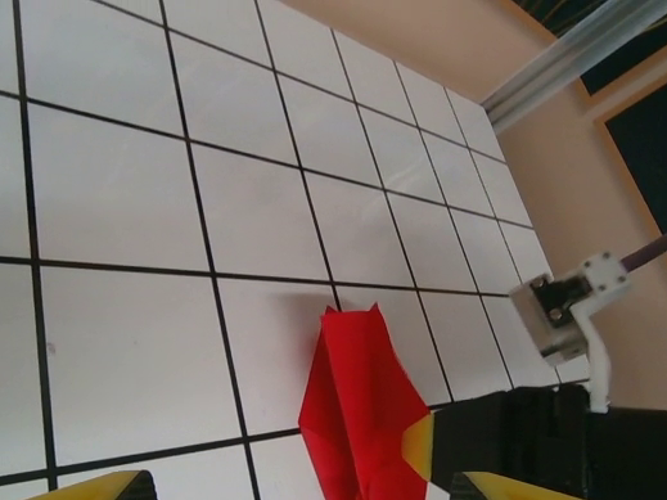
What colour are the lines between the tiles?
The lines between the tiles are dark, close to black.
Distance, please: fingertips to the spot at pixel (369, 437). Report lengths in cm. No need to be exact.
around 23 centimetres
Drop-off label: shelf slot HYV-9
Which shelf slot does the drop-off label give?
The label gives shelf slot HYV-9.
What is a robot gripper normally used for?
It is normally used for grasping and moving objects.
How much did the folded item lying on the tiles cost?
Can't tell from the photo.
